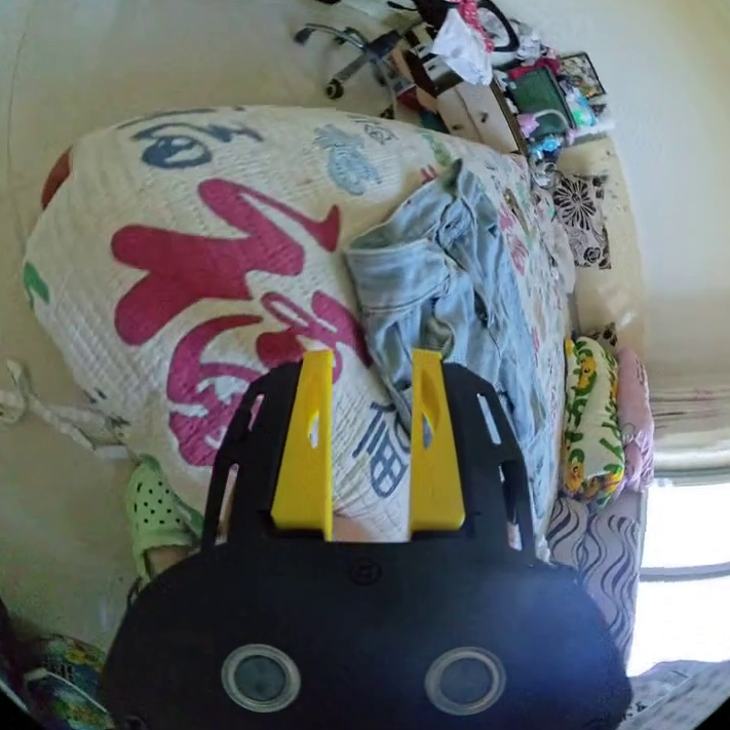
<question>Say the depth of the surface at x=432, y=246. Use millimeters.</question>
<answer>~273 mm</answer>
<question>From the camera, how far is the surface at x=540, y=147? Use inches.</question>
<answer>~49.2 in</answer>
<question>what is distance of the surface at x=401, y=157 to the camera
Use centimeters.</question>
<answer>~32.3 cm</answer>
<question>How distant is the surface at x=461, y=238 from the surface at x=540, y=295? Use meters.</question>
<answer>~0.802 m</answer>
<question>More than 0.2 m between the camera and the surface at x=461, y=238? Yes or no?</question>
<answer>Yes</answer>
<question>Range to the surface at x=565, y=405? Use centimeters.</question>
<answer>~141.8 cm</answer>
